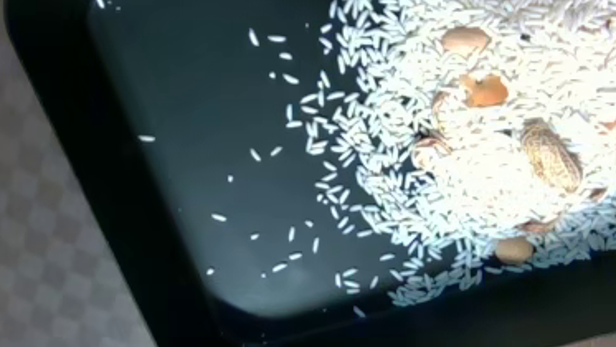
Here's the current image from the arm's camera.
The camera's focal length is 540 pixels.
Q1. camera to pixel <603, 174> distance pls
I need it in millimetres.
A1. 205 mm

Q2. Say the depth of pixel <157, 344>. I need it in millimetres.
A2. 197 mm

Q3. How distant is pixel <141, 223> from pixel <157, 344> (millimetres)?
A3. 49 mm

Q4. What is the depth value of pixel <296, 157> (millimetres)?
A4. 218 mm

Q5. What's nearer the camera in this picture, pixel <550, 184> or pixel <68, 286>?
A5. Pixel <550, 184>

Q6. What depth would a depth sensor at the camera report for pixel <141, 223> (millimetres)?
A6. 213 mm

